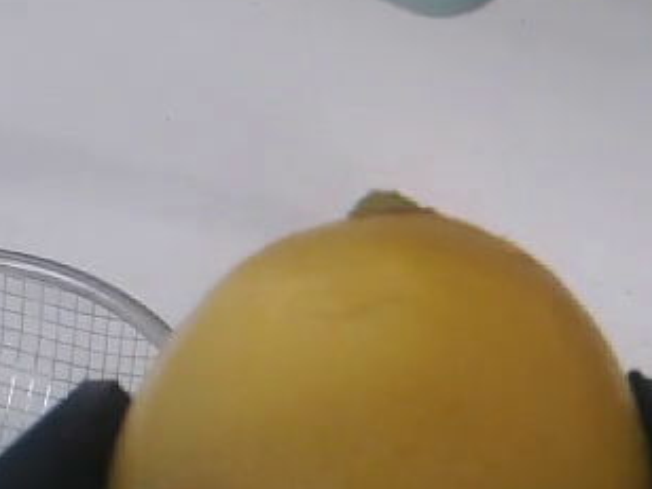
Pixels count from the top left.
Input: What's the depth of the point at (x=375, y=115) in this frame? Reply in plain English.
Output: In camera coordinates, the point at (x=375, y=115) has a depth of 500 millimeters.
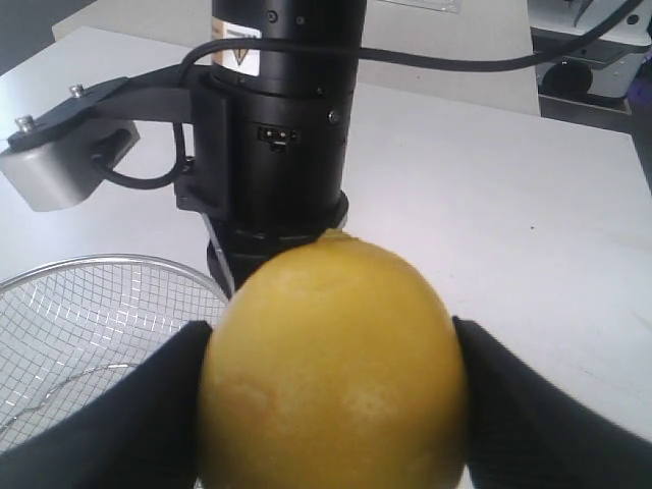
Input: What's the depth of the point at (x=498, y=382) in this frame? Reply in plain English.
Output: In camera coordinates, the point at (x=498, y=382) has a depth of 88 millimeters.
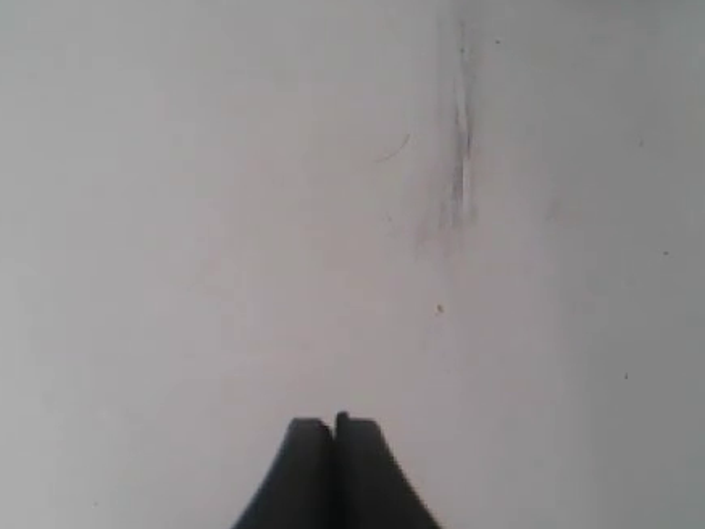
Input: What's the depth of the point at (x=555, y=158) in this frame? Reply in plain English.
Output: In camera coordinates, the point at (x=555, y=158) has a depth of 298 millimeters.
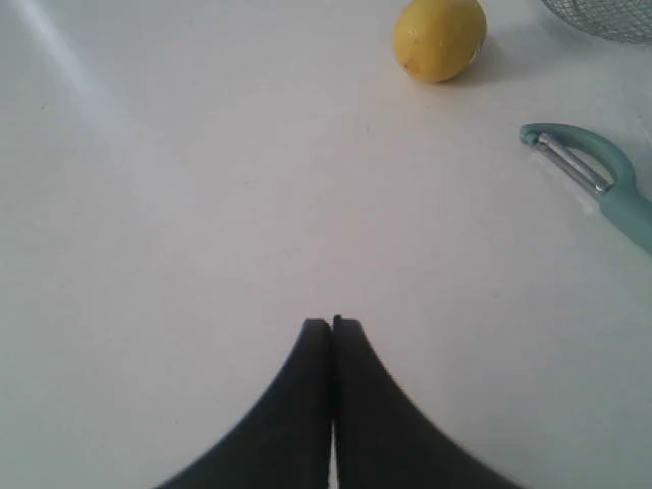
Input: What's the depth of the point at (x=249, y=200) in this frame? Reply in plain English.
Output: In camera coordinates, the point at (x=249, y=200) has a depth of 312 millimeters.
